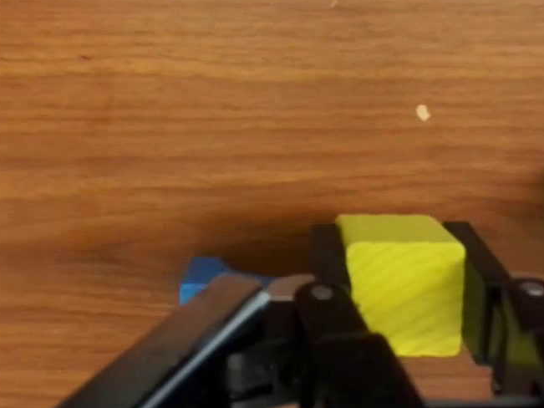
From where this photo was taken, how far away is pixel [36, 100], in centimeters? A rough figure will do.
The distance between the lens and pixel [36, 100] is 22 cm.

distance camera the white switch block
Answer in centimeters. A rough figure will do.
I can't tell, because I don't see any white switch block.

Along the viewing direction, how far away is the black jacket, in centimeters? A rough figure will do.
I can't spot any black jacket.

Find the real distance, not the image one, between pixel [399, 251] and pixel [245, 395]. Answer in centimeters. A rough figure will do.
Measured in 3D, the distance from pixel [399, 251] to pixel [245, 395] is 5 cm.

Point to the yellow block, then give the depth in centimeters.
[403, 289], 15 cm

